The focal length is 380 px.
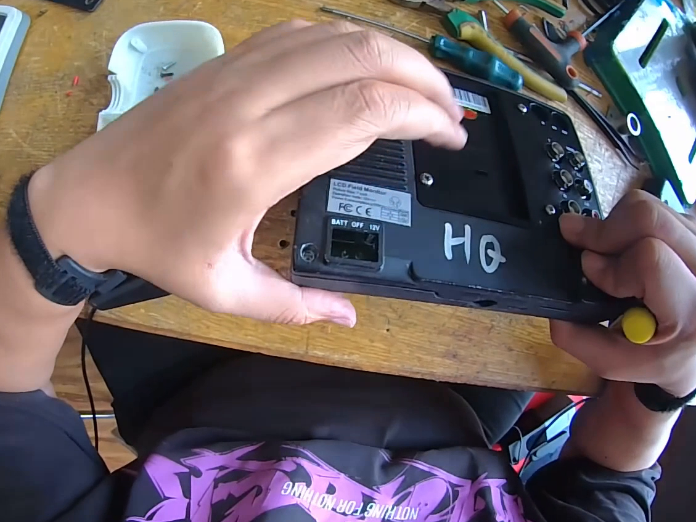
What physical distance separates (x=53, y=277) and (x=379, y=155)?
168mm

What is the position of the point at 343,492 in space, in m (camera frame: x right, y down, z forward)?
(0.003, 0.176, 0.253)

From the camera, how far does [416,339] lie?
27.1 centimetres

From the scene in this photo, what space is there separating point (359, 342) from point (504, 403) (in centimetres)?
31.2

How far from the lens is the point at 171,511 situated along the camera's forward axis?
20.4 cm

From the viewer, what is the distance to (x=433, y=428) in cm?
35.4

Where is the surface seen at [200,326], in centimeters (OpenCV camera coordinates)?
(-10.3, 4.6, 24.9)

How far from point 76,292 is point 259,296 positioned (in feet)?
0.308

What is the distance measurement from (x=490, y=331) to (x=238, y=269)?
0.204 m

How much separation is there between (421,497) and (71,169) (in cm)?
33.0

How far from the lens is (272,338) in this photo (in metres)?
0.259

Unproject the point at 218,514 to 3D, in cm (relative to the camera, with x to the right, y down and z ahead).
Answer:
(-8.6, 18.0, 21.4)

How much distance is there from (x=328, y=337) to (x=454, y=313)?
3.74 inches

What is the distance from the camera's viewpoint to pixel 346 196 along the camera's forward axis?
0.164 metres

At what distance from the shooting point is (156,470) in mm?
232

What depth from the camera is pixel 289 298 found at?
16.8 cm

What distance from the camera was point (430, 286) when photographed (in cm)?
16.3

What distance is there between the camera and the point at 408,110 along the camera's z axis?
12.6 cm
